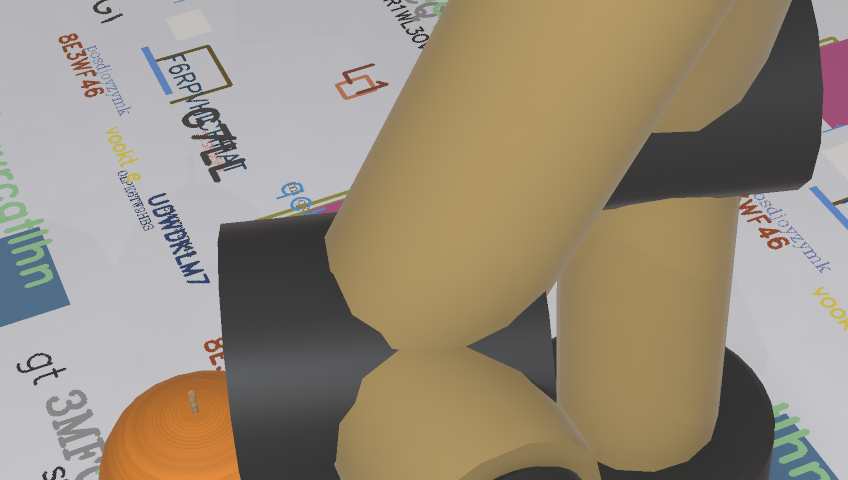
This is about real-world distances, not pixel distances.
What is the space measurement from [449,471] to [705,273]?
0.600ft

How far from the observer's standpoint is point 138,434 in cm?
64.2

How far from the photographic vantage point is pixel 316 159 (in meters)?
0.86

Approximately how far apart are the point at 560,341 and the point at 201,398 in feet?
0.45

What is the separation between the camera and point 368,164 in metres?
0.47

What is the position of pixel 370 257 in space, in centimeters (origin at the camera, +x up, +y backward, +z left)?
(-0.5, -46.7, 1.4)

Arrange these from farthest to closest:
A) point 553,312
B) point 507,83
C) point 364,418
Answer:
point 553,312, point 364,418, point 507,83

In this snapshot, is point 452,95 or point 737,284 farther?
point 737,284

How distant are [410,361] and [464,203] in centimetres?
5.1

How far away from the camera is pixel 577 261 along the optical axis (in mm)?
608

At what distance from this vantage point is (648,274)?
594 millimetres

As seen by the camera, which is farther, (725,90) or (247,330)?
(725,90)

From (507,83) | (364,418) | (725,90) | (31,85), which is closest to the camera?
(507,83)

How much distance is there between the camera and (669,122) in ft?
1.75

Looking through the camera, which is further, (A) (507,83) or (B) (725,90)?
(B) (725,90)

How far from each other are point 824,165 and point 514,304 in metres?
0.41

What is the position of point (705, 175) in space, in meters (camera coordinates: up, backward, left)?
(0.021, -0.554, -0.090)

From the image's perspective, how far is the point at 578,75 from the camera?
419 millimetres

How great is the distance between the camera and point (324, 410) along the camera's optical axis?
47.4cm

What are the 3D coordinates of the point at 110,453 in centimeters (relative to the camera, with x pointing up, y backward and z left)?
(-8.0, -64.8, 11.7)

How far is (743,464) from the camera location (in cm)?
66.5

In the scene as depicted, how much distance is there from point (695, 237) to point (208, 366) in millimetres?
265

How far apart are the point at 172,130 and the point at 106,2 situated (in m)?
0.13
